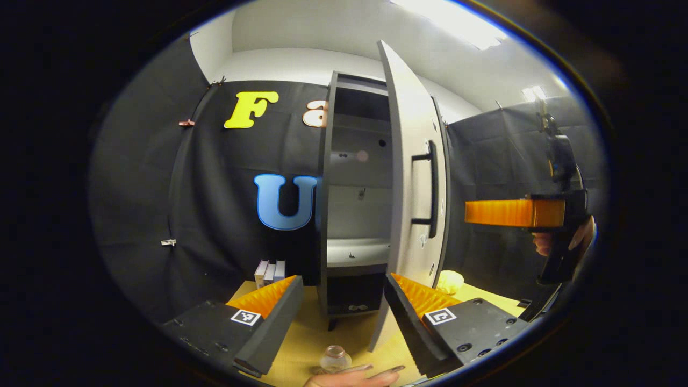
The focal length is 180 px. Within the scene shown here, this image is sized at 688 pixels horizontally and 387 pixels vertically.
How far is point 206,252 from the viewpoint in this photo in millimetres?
653

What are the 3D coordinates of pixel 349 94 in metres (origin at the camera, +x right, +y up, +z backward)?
(0.026, 0.395, -0.495)

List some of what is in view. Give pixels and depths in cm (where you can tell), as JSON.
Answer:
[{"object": "small clear bottle", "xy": [334, 358]}, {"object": "grey cabinet", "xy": [354, 178], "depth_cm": 71.6}, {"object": "handle", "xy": [434, 185]}]

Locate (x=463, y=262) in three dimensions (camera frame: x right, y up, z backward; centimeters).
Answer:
(95.3, -59.2, -101.4)

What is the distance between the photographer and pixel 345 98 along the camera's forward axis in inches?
21.06

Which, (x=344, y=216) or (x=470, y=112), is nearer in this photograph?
(x=344, y=216)

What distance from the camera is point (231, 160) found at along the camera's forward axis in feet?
2.425

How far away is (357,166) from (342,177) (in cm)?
8.9

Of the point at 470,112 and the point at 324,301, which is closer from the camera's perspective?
the point at 324,301

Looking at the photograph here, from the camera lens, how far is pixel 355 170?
719mm

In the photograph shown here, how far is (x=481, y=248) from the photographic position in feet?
2.956

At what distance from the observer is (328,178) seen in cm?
39.3

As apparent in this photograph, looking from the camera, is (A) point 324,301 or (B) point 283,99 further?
(B) point 283,99

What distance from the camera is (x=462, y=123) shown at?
1151 millimetres

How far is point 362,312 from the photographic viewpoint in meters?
0.423

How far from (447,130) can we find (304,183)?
146.4 cm

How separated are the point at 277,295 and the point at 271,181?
768 mm

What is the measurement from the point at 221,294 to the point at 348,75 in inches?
52.11
